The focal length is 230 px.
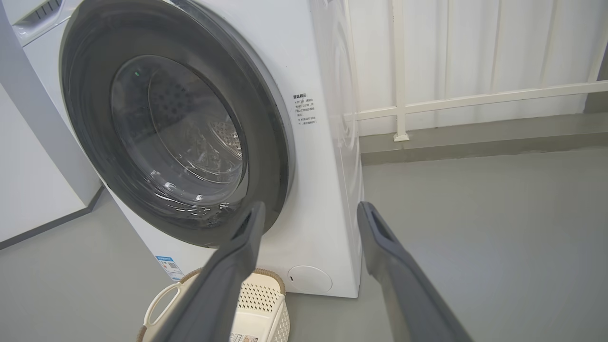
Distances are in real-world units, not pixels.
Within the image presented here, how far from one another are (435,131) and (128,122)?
1.22m

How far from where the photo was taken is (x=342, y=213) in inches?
16.42

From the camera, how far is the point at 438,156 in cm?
104.8

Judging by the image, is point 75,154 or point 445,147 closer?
point 445,147

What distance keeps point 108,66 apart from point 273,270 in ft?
1.68

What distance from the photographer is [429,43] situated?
94.2 centimetres

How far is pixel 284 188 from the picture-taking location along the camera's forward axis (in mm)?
374

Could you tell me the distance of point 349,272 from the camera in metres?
0.49

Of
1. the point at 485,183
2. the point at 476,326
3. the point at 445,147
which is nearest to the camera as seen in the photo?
the point at 476,326

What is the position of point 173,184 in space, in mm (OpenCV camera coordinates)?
(-289, 29, 522)

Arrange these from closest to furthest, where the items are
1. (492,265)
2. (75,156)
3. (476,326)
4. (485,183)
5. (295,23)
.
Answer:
(295,23) < (476,326) < (492,265) < (485,183) < (75,156)

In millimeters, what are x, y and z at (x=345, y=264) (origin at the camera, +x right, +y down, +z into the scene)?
(86, 192, 477)

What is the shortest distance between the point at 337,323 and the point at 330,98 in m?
0.47

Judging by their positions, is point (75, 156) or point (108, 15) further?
point (75, 156)

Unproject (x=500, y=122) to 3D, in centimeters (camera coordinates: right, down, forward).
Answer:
(92.1, -22.8, 106.6)

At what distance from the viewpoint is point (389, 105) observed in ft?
3.56

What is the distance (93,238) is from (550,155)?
2.02 m

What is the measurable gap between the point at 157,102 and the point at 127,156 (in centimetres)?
14.9

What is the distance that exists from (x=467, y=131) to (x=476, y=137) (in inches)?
2.64

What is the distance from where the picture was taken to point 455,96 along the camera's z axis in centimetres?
101.4

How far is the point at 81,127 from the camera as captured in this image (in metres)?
0.44

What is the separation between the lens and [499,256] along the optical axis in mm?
560

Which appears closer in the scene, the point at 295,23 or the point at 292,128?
the point at 295,23
